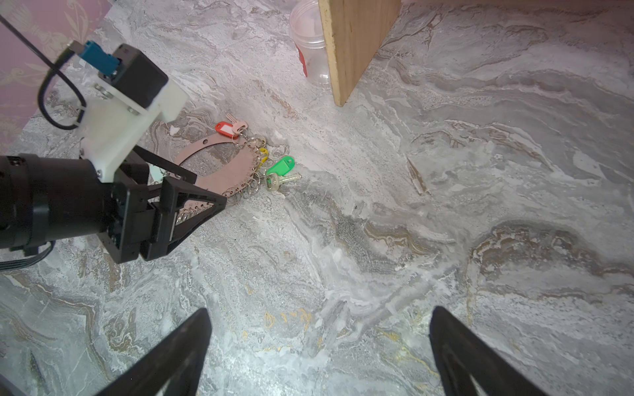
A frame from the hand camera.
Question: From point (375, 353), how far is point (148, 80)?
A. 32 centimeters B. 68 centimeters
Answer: A.

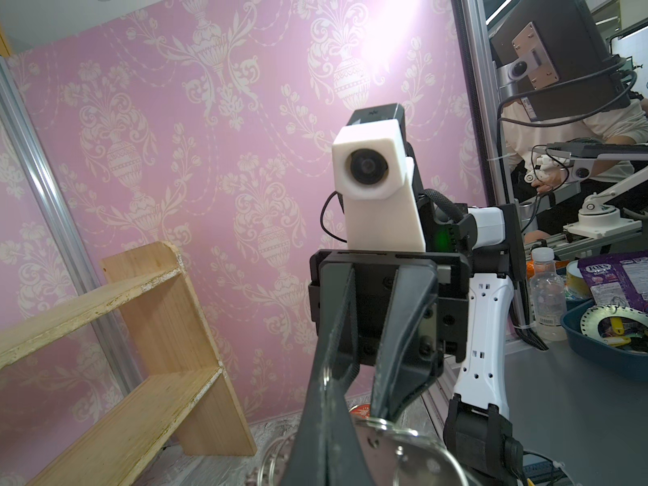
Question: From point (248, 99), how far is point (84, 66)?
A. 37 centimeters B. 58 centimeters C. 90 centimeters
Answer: A.

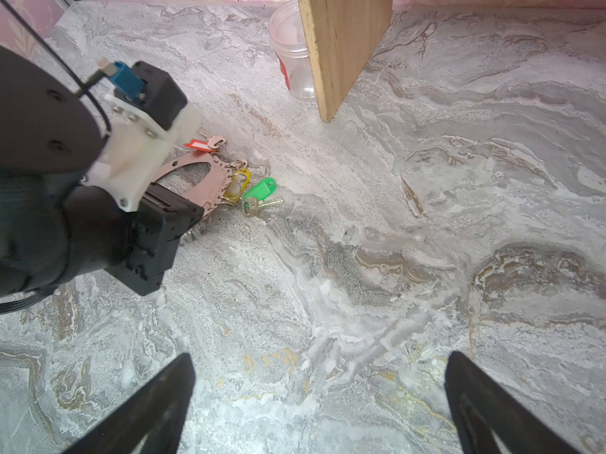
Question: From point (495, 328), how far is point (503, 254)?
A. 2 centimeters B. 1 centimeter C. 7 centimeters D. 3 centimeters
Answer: C.

